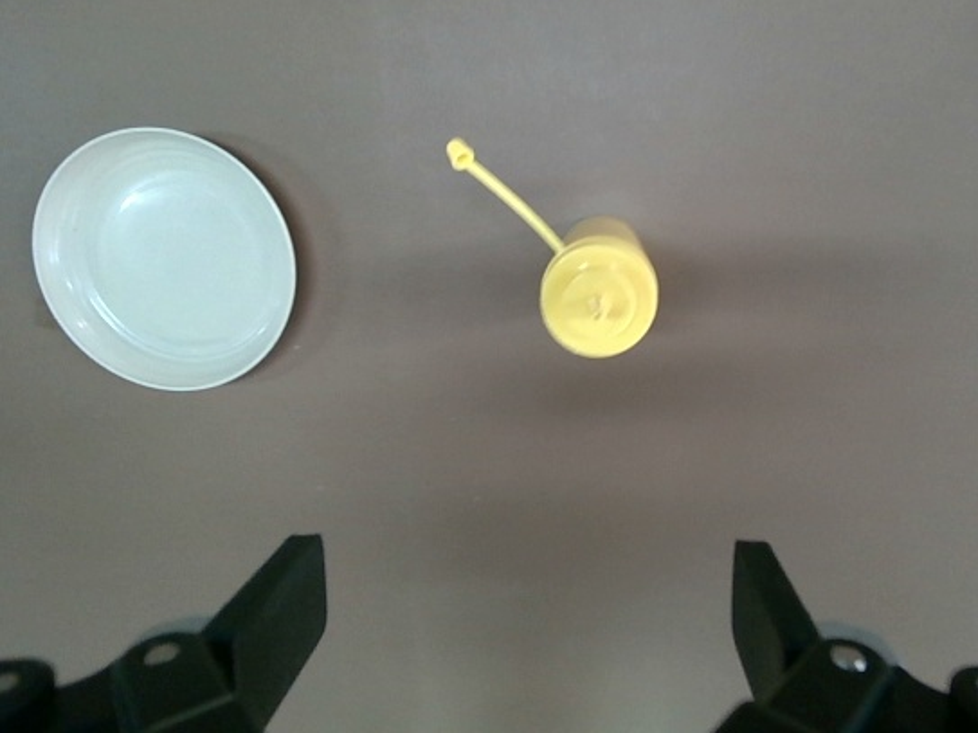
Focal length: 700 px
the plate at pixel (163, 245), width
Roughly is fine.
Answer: ~199 mm
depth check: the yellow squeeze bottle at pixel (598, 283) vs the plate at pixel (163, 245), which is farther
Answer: The plate
